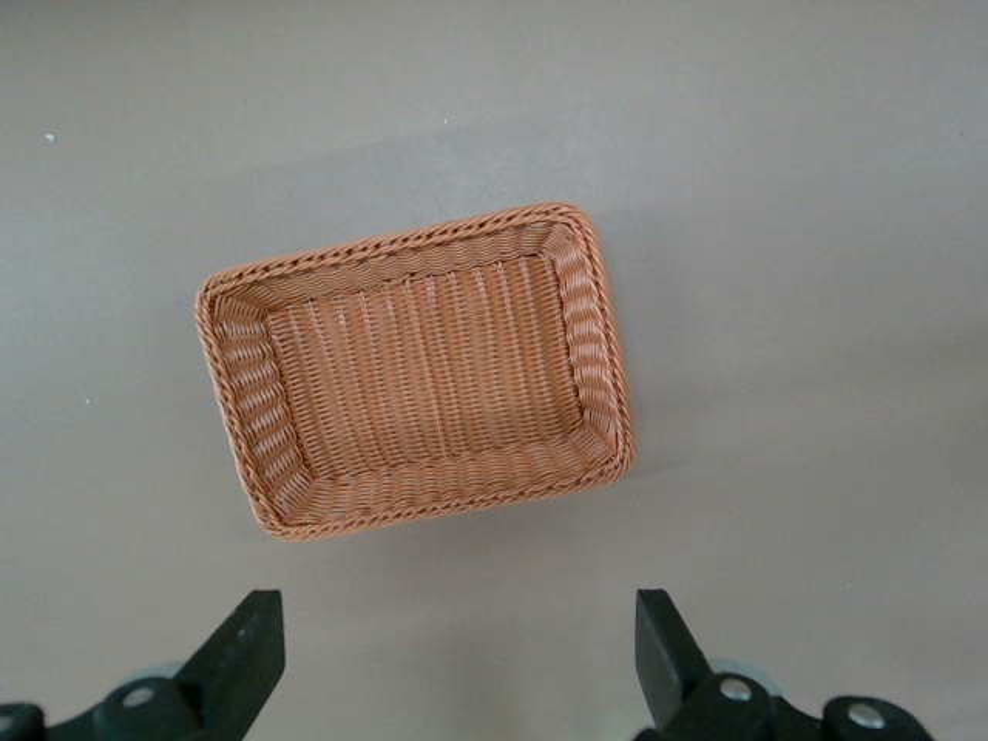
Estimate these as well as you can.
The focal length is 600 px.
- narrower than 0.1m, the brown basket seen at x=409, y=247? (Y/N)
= N.
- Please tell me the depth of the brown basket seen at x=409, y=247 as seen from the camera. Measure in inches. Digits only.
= 19.0
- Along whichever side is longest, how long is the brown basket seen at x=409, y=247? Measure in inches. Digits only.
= 13.4
